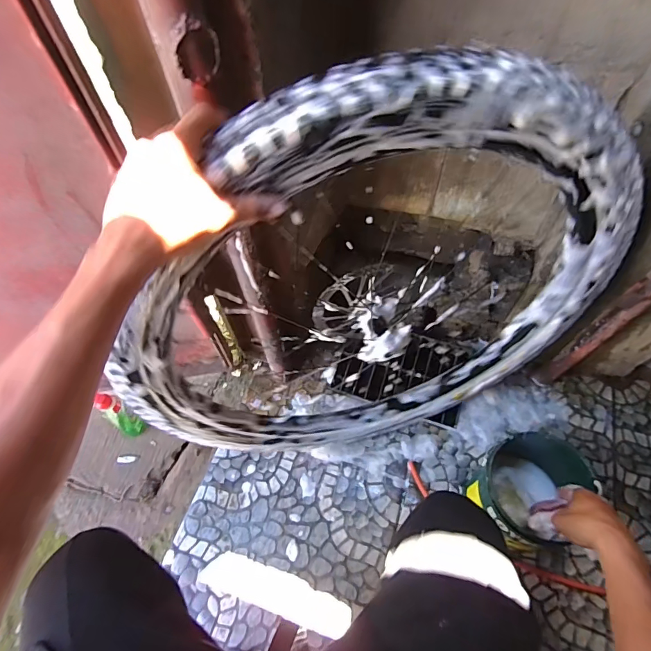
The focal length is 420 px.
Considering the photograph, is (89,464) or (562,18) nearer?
(562,18)

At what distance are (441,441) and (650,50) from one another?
2.397ft

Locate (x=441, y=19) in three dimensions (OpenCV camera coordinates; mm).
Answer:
(154, -404, 547)

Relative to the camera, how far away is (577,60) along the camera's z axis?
21.32 inches

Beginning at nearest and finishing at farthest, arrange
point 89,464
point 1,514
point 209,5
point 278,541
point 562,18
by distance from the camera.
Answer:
point 1,514 → point 209,5 → point 562,18 → point 278,541 → point 89,464

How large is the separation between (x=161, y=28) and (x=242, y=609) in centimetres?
85.7

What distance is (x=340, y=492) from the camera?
0.857 meters

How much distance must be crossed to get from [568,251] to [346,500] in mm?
607

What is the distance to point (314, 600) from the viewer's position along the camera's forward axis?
29.90 inches

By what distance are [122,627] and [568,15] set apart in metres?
0.863

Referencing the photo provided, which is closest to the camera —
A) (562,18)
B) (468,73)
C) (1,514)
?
(1,514)

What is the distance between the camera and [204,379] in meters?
0.999

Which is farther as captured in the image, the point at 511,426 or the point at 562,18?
the point at 511,426

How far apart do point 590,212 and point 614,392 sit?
2.021 feet

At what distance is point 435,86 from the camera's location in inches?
12.82

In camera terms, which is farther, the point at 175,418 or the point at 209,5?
the point at 175,418

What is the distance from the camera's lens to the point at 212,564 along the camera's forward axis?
0.786 metres

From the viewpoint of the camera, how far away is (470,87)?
0.333 m

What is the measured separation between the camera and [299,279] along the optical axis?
764mm

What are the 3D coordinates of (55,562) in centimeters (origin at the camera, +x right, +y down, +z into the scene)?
(-30.3, 26.6, 47.5)

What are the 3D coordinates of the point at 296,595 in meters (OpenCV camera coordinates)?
(-0.052, 0.487, 0.763)

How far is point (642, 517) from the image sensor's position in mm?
820

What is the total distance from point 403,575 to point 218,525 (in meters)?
0.447
